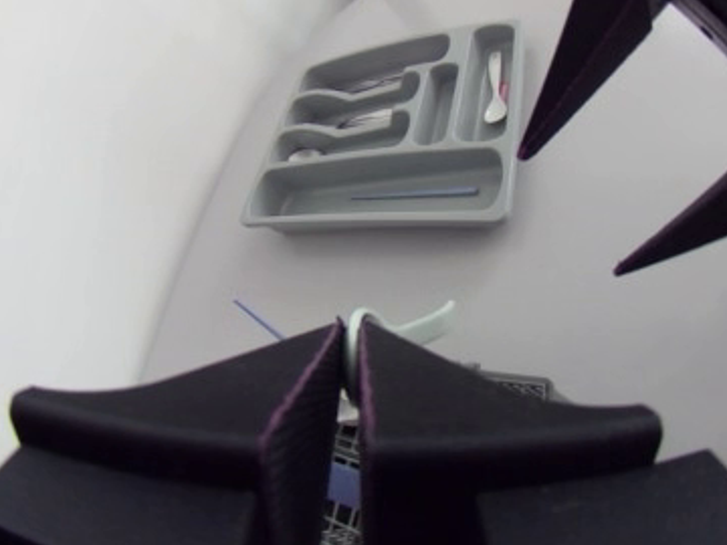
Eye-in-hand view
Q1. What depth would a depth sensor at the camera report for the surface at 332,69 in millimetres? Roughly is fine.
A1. 653

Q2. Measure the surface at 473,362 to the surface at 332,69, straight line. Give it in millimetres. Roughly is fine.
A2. 490

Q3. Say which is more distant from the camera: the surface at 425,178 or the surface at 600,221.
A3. surface at 425,178

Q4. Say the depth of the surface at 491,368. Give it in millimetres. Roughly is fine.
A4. 388

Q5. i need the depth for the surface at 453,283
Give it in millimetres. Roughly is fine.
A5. 443

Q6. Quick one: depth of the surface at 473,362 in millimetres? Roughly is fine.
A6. 399

